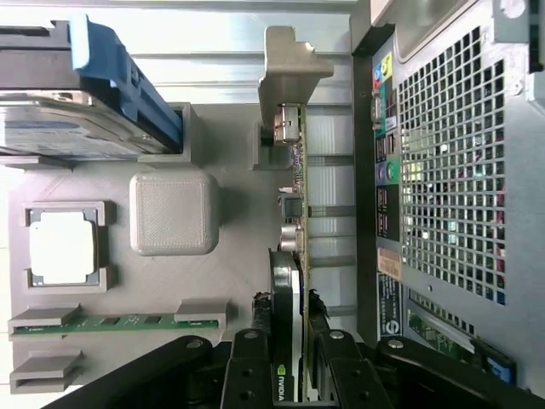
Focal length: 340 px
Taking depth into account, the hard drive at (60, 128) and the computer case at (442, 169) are 175 millimetres apart.
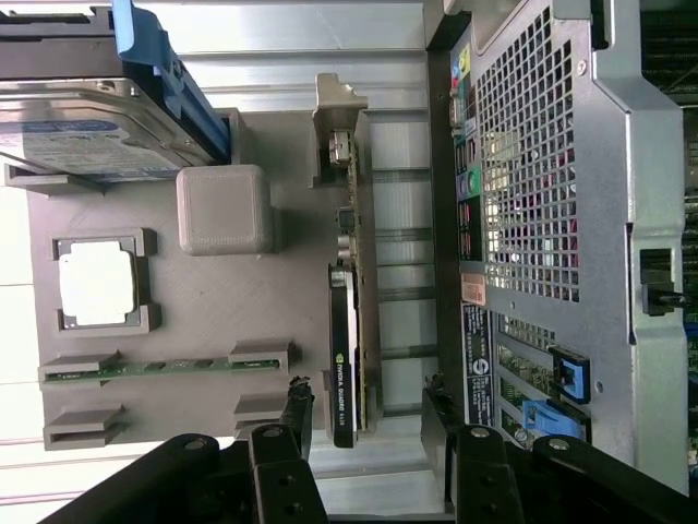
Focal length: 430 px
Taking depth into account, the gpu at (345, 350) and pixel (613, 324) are 116 millimetres apart.
